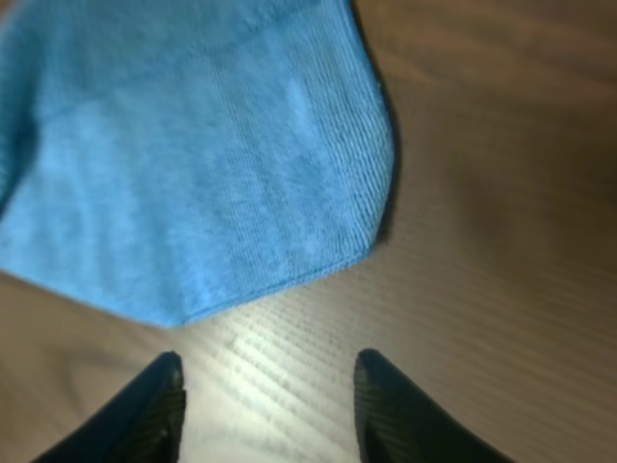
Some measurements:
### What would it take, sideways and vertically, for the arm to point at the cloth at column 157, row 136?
59 mm left and 22 mm up, roughly.

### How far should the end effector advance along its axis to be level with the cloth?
About 157 mm, forward only.

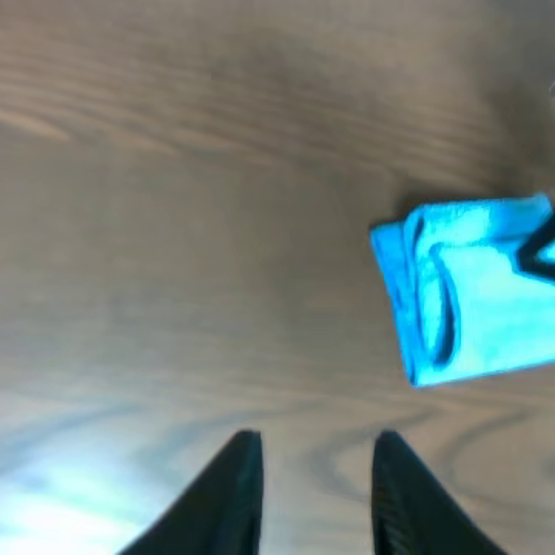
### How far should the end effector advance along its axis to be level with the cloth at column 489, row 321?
About 243 mm, forward only.

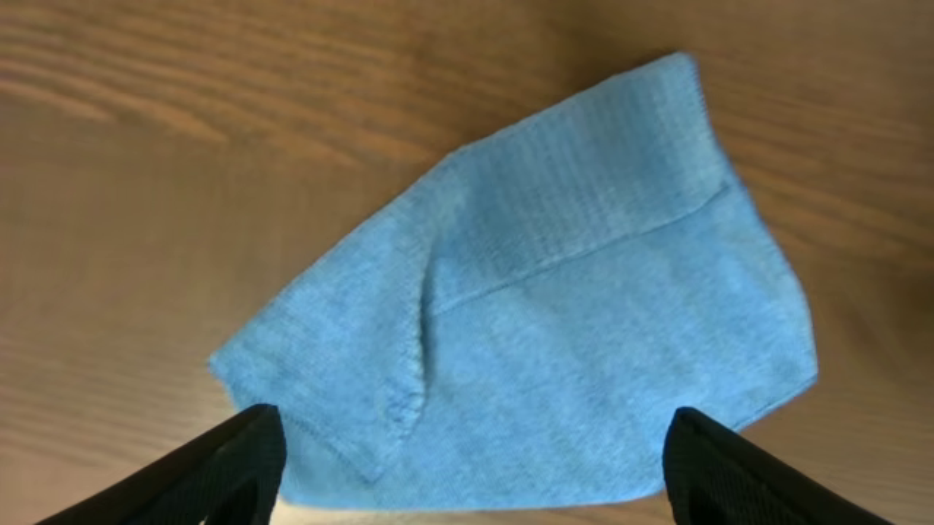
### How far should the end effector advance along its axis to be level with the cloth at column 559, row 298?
About 164 mm, forward only.

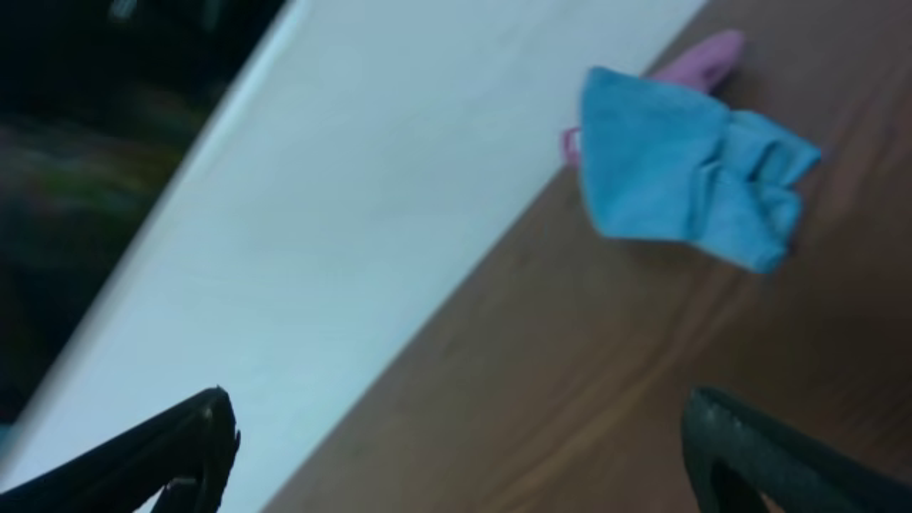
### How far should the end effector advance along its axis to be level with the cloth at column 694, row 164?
About 271 mm, forward only.

